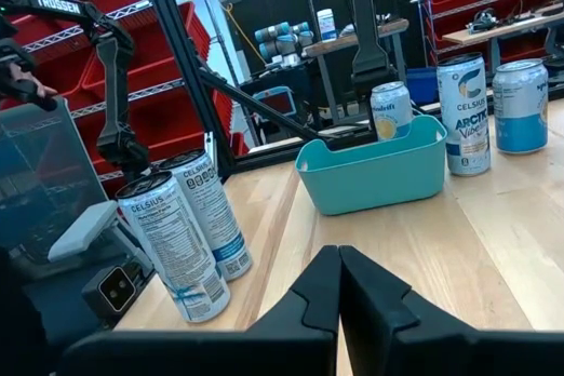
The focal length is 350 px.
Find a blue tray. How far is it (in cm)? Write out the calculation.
Pixel: (376, 174)
Endpoints: (305, 183), (444, 152)
Size in pixels = sqrt((444 - 305)^2 + (183 - 152)^2) = 142 px
True size: about 18.1 cm
Distance from the camera = focal length * true size / size in pixels = 350 * 18.1 / 142 = 44.6 cm
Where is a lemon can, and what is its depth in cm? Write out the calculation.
Pixel: (391, 103)
Endpoints: (387, 84), (397, 137)
Size in pixels = sqrt((397 - 387)^2 + (137 - 84)^2) = 54 px
True size: about 9.0 cm
Distance from the camera = focal length * true size / size in pixels = 350 * 9.0 / 54 = 58.3 cm
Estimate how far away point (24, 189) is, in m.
1.210
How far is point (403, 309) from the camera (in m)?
0.066
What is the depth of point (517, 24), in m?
2.600
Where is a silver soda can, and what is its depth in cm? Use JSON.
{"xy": [191, 168], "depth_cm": 36.3}
